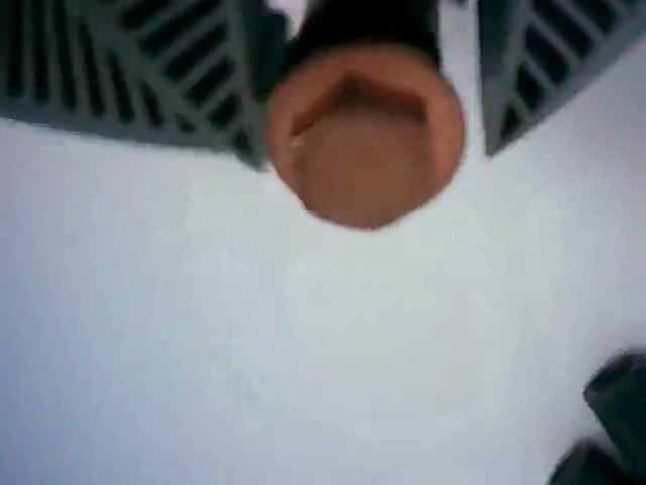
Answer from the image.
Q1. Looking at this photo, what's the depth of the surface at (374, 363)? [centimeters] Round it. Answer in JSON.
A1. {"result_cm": 23}

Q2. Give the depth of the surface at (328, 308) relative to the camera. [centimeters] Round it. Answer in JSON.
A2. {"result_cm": 24}

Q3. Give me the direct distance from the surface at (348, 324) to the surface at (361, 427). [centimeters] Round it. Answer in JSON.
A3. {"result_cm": 5}

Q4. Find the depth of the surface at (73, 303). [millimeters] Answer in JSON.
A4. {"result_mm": 209}

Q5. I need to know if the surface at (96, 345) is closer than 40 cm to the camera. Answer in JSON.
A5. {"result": true}

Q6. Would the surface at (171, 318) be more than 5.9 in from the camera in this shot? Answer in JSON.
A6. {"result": true}

